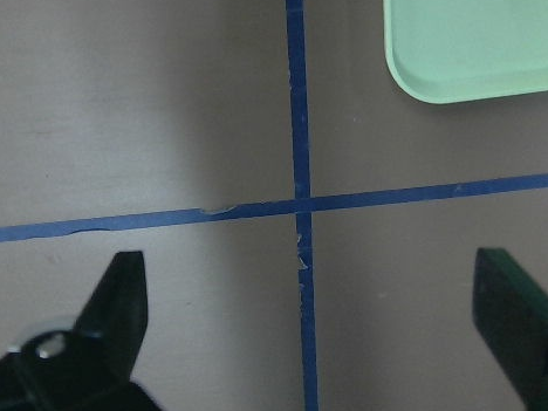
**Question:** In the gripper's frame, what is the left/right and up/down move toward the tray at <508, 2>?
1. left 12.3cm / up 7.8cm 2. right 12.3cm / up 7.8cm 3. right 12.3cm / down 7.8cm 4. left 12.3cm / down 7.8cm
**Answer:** 2

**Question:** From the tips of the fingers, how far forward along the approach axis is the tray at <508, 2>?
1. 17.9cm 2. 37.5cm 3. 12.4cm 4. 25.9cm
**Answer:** 1

